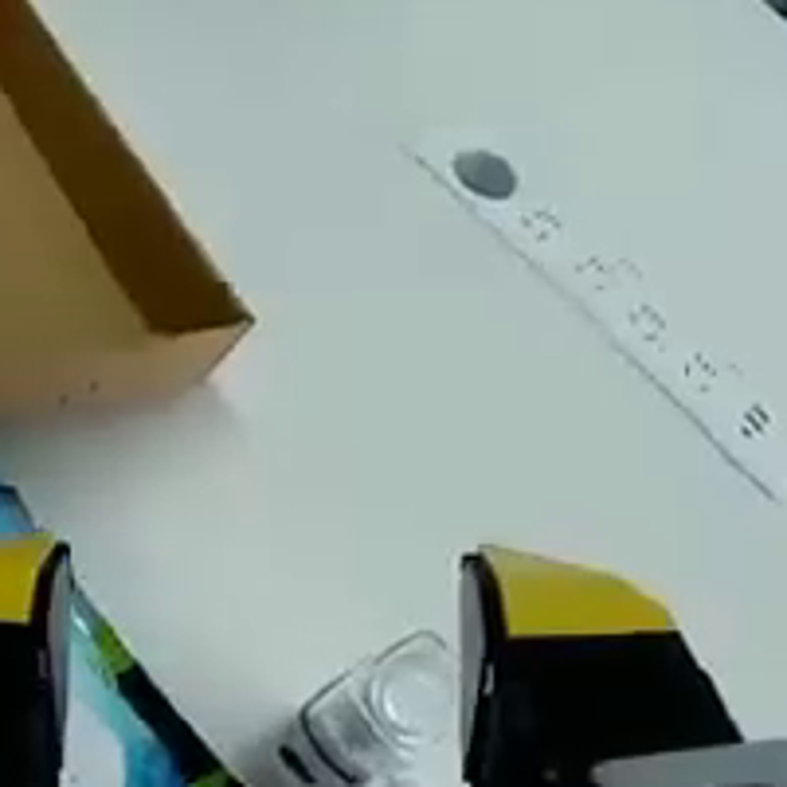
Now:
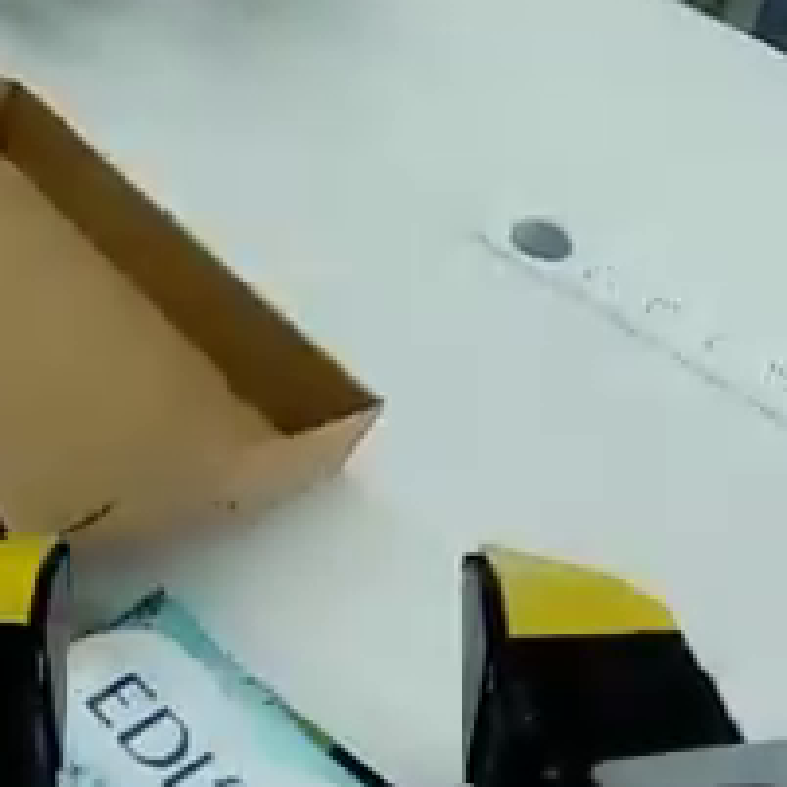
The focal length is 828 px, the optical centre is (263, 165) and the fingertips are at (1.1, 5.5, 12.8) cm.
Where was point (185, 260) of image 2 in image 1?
[92, 137]
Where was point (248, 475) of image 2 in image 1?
[108, 372]
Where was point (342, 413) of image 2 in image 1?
[215, 323]
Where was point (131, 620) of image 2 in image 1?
out of view
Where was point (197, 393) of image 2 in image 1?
[76, 277]
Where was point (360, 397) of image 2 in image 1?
[234, 310]
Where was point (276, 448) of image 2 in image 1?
[145, 349]
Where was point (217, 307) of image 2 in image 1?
[112, 190]
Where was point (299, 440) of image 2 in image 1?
[169, 344]
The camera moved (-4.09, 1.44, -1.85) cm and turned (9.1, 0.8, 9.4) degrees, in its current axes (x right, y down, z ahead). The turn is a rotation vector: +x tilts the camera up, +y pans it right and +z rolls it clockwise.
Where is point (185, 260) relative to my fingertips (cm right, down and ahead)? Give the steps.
Match in image 1: (92, 137)
Lens distortion: small
Without the rotation = (92, 137) rotated by (-9.1, -0.8, -9.4) degrees = (87, 298)
Disparity in x = 87 - 185 = -98 px
Pixels from centre = 87 - 263 = -176 px
Depth = (focal length · move right - pixels from centre · move ahead) / disparity = (828 · (-4.09) - (-176) · (-1.85)) / (-98) = (-3386.52 - 325.6) / (-98) = -3712.12 / (-98) = 37.9 cm
Right of the camera = (x - centre x) · depth / focal length = (185 - 263) · 37.9 / 828 = -3.6 cm
Down from the camera = (y - centre y) · depth / focal length = (260 - 165) · 37.9 / 828 = 4.3 cm
Offset = (right, down, depth) - fingertips = (-3.6, 4.3, 37.9) - (1.1, 5.5, 12.8) = (-4.7, -1.2, 25.1) cm
Is that point where the fingertips would close? no
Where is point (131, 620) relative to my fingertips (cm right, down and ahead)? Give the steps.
Match in image 1: out of view, so can't triangulate
Depth ≈ 21.9 cm
Right of the camera ≈ -4.0 cm
Down from the camera ≈ 13.7 cm
Offset = (right, down, depth) - fingertips = (-4.0, 13.7, 21.9) - (1.1, 5.5, 12.8) = (-5.1, 8.2, 9.1) cm
Is that point where the fingertips would close? no
